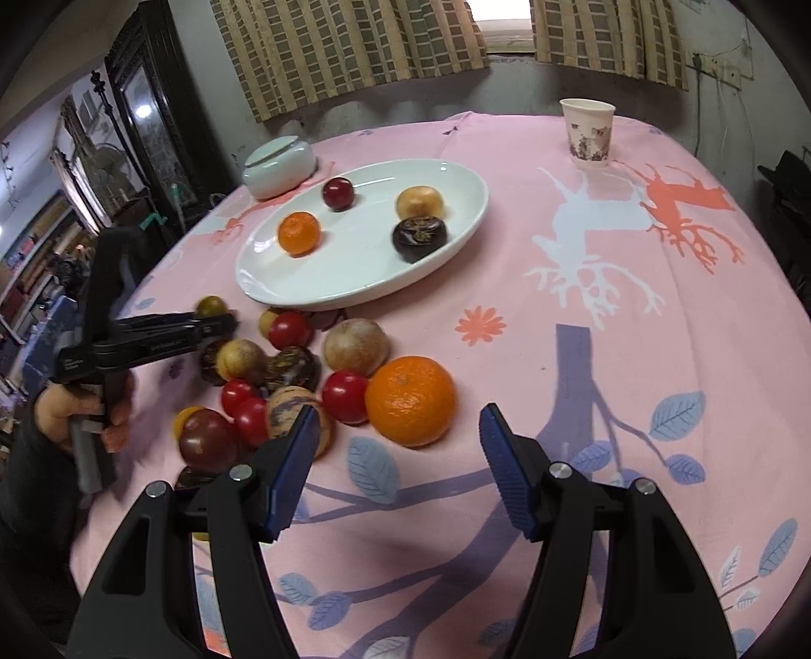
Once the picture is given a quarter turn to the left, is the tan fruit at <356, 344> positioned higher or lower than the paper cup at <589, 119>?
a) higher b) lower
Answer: b) lower
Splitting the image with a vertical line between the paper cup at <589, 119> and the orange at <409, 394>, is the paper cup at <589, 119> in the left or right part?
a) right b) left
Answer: a) right
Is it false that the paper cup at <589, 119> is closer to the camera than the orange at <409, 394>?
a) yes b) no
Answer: a) yes
